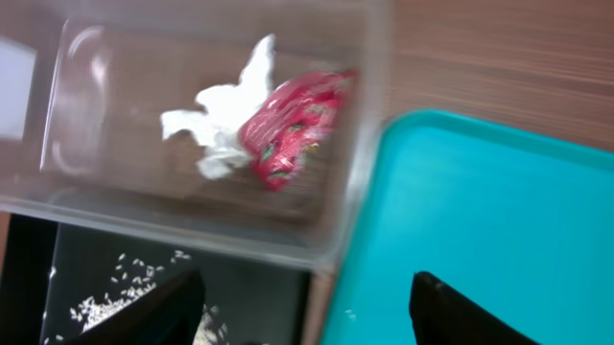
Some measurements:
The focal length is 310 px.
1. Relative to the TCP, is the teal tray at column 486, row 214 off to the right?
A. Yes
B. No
A
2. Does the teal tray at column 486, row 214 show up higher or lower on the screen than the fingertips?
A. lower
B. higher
B
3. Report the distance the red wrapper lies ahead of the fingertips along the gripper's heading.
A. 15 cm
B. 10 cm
A
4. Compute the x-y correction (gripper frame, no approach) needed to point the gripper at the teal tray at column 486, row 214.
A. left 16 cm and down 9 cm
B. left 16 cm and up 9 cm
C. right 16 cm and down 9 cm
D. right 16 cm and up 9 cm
C
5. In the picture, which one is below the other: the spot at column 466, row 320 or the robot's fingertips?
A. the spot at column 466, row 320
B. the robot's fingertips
A
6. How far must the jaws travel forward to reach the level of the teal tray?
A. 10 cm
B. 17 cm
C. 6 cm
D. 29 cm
B
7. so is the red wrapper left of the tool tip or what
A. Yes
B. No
A
